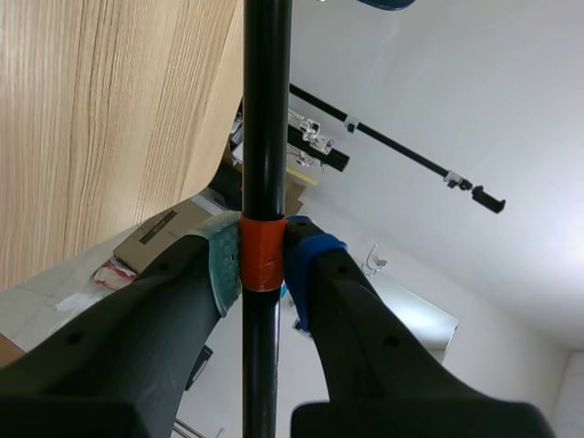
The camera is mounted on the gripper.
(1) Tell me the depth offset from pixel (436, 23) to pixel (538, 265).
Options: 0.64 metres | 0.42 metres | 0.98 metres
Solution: 0.64 metres
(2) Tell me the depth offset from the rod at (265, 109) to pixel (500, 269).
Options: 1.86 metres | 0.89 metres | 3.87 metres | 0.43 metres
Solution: 1.86 metres
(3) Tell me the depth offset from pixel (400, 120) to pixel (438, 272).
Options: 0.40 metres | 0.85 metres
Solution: 0.85 metres
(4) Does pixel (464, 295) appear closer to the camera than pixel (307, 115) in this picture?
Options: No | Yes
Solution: No
